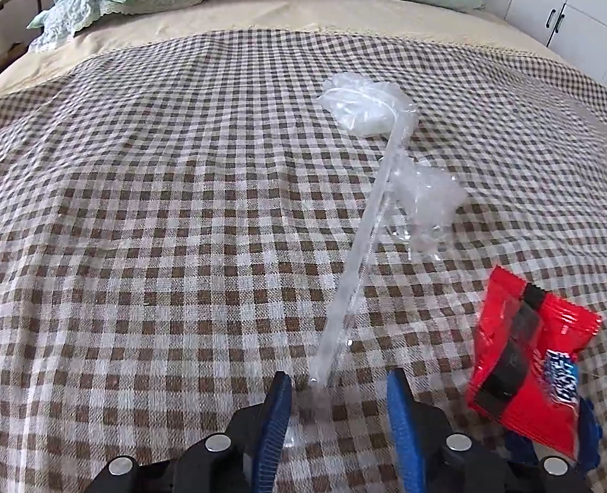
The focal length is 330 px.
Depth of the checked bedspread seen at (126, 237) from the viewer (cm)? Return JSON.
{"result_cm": 15.8}
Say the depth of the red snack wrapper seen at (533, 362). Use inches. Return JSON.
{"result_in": 4.2}
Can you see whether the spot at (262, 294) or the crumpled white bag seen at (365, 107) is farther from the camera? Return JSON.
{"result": "crumpled white bag seen at (365, 107)"}
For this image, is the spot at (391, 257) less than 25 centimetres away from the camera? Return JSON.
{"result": true}
